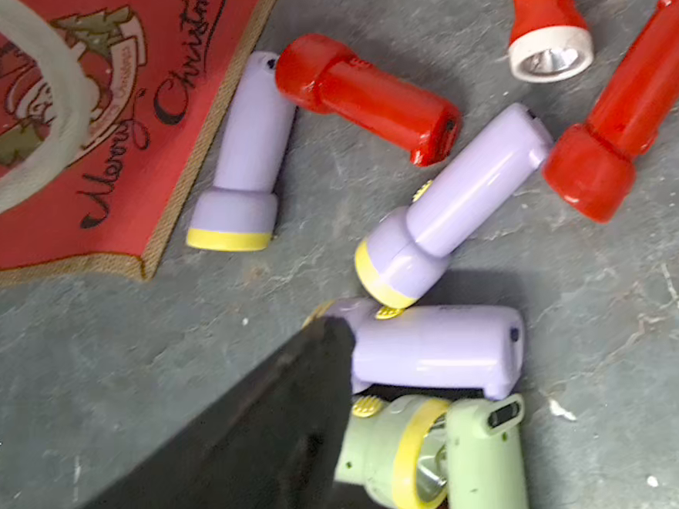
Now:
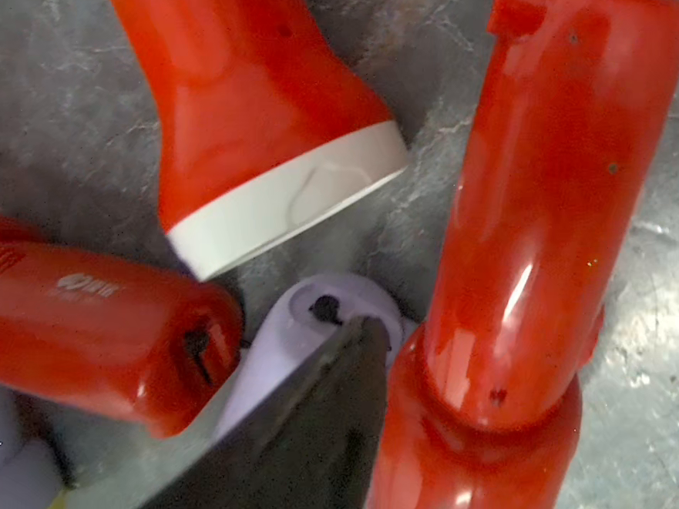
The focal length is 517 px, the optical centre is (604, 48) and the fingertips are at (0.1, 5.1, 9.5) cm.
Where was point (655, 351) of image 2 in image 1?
[666, 182]
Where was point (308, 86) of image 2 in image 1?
[570, 11]
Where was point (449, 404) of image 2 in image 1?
[598, 131]
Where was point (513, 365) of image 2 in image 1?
[628, 117]
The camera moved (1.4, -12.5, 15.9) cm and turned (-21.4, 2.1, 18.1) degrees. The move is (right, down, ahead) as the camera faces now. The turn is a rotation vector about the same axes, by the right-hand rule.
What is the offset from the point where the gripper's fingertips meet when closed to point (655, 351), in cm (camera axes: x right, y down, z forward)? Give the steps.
Same point in image 1: (666, 182)
Lens distortion: small
Corrected for the turn = (666, 182) rotated by (21.4, -2.1, -18.1) degrees = (653, -34)
Shift in y = -34 - 351 = -385 px
Pixels from centre = -34 - 48 = -82 px
Depth = (focal length * move down - pixels from centre * move ahead) / shift = (517 * (-12.5) - (-82) * 15.9) / (-385) = (-6462.5 - (-1303.8)) / (-385) = -5158.7 / (-385) = 13.4 cm
Right of the camera ~ 1.3 cm
Down from the camera ~ 7.3 cm
From the fingertips = (right, down, depth) - fingertips = (1.3, 7.3, 13.4) - (0.1, 5.1, 9.5) = (1.2, 2.2, 3.9) cm
If I closed now, would that point be between the fingertips? no
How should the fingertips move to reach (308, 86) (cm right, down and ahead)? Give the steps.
Same point in image 1: (570, 11)
Lens distortion: small
Corrected for the turn = (570, 11) rotated by (21.4, -2.1, -18.1) degrees = (503, -178)
Shift in y = -178 - 86 = -264 px
Pixels from centre = -178 - 48 = -226 px
Depth = (focal length * move down - pixels from centre * move ahead) / shift = (517 * (-12.5) - (-226) * 15.9) / (-264) = (-6462.5 - (-3593.4)) / (-264) = -2869.1 / (-264) = 10.9 cm
Right of the camera = (x - centre x) * depth / focal length = (308 - 604) * 10.9 / 517 = -6.2 cm
Down from the camera = (y - centre y) * depth / focal length = (86 - 48) * 10.9 / 517 = 0.8 cm
From the fingertips = (right, down, depth) - fingertips = (-6.2, 0.8, 10.9) - (0.1, 5.1, 9.5) = (-6.3, -4.3, 1.4) cm
If I closed now, would that point be between the fingertips? no
